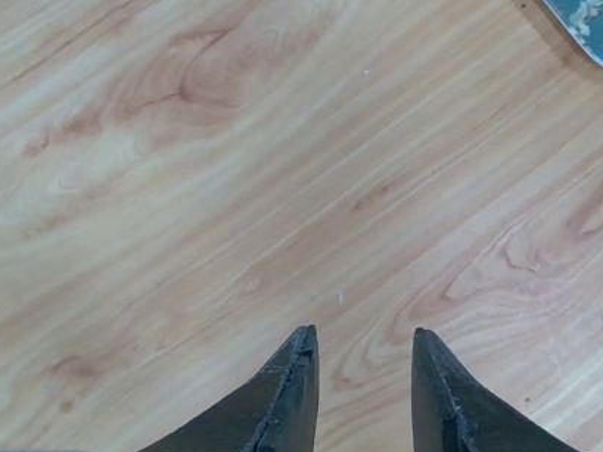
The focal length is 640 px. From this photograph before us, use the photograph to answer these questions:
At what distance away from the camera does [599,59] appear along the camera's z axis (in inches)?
13.11

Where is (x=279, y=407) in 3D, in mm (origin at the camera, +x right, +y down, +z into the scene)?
(-3, 27, 95)

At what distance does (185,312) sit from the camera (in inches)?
13.65

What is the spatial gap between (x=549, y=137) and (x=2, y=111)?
0.30m

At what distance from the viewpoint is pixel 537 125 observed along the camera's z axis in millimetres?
350

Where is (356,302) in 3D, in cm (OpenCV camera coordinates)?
(3.0, 4.2, 34.3)

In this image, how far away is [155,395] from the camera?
1.124 feet

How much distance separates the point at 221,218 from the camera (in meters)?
0.35

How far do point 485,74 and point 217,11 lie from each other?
15.3cm

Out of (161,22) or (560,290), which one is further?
(161,22)

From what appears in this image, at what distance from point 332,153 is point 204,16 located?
0.10 m

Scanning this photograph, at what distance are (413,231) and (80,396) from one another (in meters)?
0.20

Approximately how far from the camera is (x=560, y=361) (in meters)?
0.34

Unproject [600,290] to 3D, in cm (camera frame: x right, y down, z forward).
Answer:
(16.7, 3.6, 33.8)

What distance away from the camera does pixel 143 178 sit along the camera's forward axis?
14.00 inches

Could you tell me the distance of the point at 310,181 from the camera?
1.154 feet

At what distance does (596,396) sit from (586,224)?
0.315 ft

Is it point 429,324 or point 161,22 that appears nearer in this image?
point 429,324

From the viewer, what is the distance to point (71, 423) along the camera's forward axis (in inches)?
13.50

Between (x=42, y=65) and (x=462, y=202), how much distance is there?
24.0 centimetres
